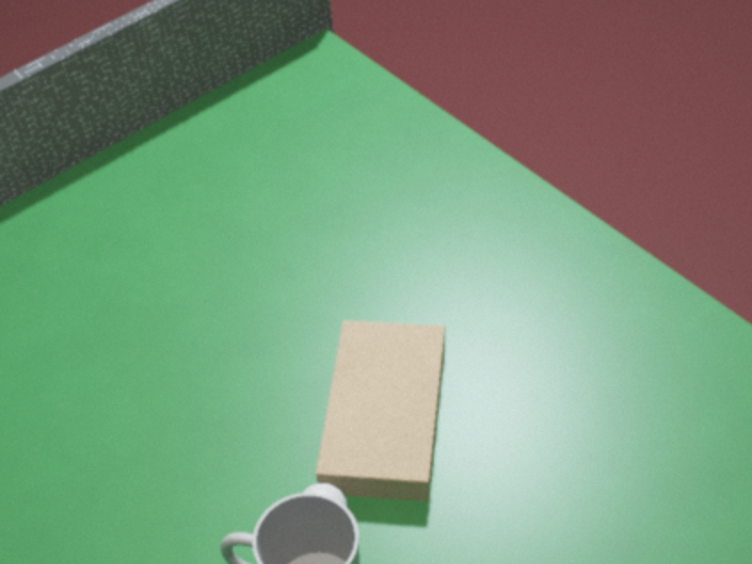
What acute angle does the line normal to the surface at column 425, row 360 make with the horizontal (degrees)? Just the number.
90
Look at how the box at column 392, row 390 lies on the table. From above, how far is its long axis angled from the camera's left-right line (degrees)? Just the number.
83
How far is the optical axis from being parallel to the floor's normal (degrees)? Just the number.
43
